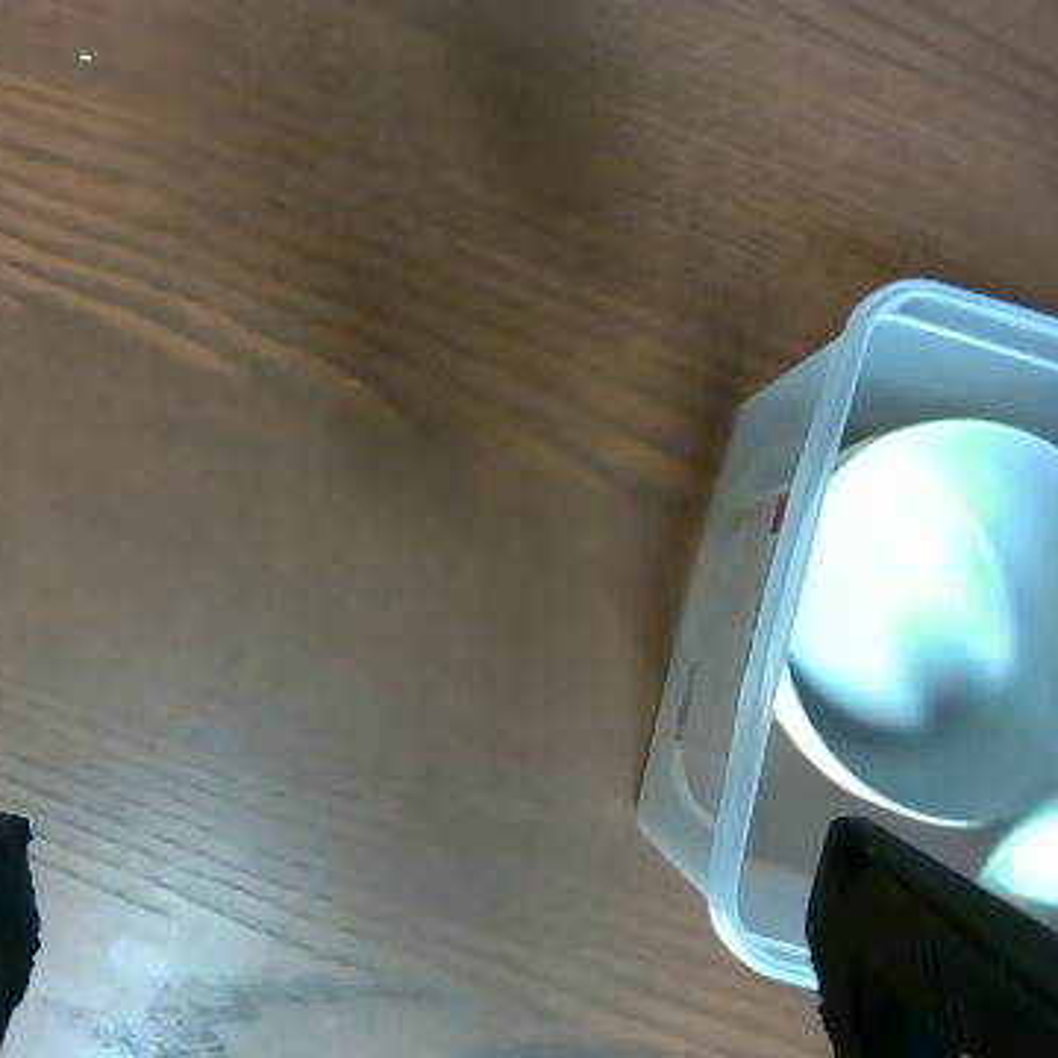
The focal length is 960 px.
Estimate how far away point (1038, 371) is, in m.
0.265
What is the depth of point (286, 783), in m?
0.321
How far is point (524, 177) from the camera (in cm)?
34.5
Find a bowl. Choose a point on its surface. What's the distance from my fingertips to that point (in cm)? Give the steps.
Where the fingertips would meet: pixel (402, 868), depth: about 9.5 cm
Bowl: pixel (962, 695), depth: about 31.8 cm
Forward = object depth - fingertip depth = 31.8 - 9.5 = 22.3 cm
Right of the fingertips: about 18.6 cm
Down from the fingertips: about 2.1 cm
Total distance = sqrt(forward^2 + right^2 + down^2) = sqrt(22.3^2 + 18.6^2 + 2.1^2) = 29.1 cm
